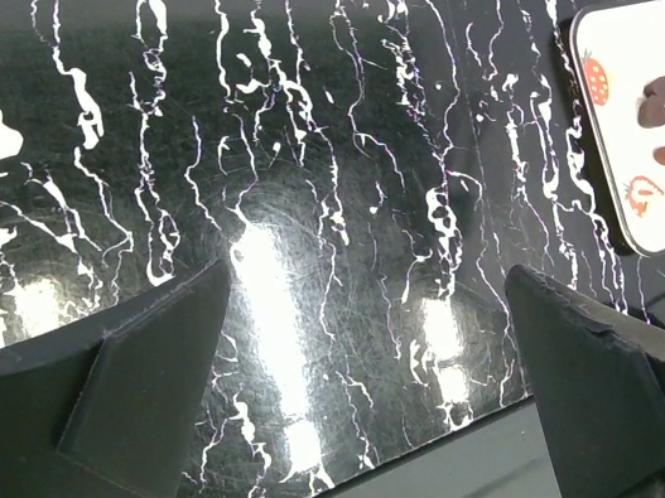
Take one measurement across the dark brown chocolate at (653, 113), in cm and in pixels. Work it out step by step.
True size ≈ 3.5 cm
Edges: (653, 95), (653, 127)
Apparent size = 127 - 95 = 32 px
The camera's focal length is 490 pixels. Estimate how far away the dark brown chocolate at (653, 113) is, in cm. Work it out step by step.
Distance = focal length · true size / apparent size = 490 · 3.5 / 32 = 53.6 cm
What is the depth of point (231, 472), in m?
0.337
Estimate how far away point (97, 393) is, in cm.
7.9
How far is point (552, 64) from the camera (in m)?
0.488
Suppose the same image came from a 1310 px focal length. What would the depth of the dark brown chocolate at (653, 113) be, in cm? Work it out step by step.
Distance = focal length · true size / apparent size = 1310 · 3.5 / 32 = 143.3 cm
